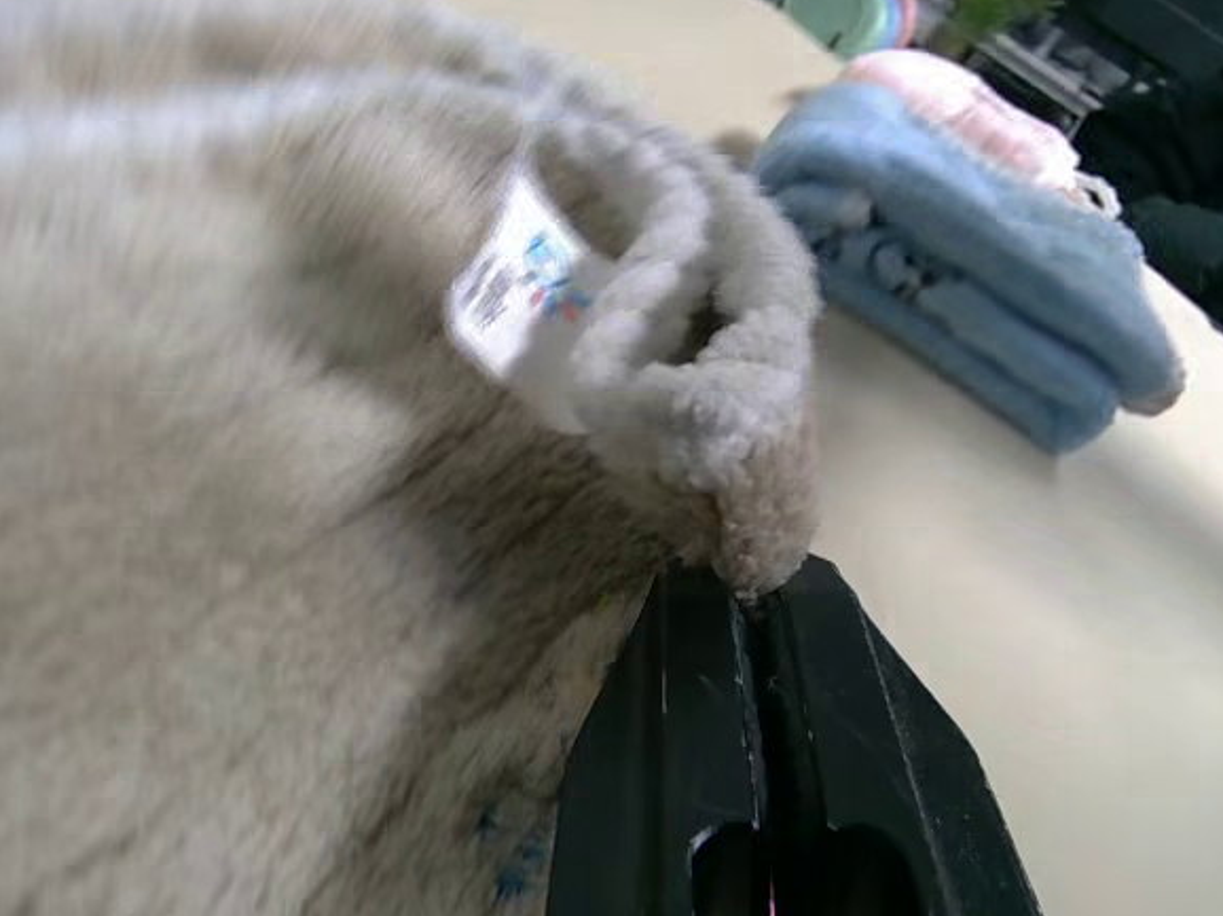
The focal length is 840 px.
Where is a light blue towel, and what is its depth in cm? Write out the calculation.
Location: (976, 259)
Edges: (779, 125), (1172, 401)
Size in the image = sqrt((1172 - 779)**2 + (401 - 125)**2) = 480 px
Actual size ~ 15.3 cm
Depth = focal length * actual size / size in the image = 840 * 15.3 / 480 = 26.8 cm
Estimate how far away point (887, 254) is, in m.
0.259
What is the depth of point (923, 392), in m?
0.255
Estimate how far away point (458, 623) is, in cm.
9.3
